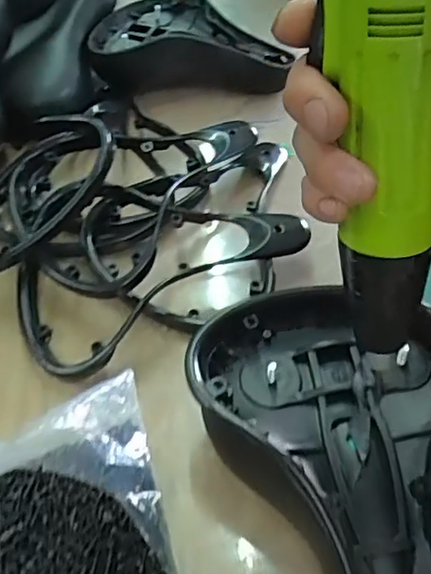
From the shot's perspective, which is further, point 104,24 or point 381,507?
point 104,24

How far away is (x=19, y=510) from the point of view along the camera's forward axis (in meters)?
0.388

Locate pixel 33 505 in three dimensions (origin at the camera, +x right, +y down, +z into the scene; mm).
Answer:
(-110, 130, 389)

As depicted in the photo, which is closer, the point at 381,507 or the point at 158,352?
the point at 381,507

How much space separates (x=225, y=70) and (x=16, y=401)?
426 mm

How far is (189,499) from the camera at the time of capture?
1.328 feet

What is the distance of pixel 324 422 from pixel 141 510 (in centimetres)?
12.5

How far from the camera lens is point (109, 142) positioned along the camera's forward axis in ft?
1.694

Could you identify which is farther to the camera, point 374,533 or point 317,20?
point 374,533

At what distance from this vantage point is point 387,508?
0.356 m

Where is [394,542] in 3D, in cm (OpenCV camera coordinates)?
(10.0, 13.8, 34.8)

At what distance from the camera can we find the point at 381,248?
225mm

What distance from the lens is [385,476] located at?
363 millimetres

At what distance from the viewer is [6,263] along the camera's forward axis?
478 millimetres

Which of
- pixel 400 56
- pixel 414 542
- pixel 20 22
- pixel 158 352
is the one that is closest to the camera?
pixel 400 56

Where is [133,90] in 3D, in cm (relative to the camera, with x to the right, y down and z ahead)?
(-10.1, -24.2, 68.9)

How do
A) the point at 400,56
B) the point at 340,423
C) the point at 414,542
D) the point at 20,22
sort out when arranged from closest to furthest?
the point at 400,56 → the point at 414,542 → the point at 340,423 → the point at 20,22

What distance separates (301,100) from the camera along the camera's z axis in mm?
199

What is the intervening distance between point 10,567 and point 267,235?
0.923 feet

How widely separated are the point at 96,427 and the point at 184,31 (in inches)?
19.32

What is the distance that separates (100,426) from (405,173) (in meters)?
0.274

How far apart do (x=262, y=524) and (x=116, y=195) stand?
11.01 inches

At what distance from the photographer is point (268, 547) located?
1.280ft
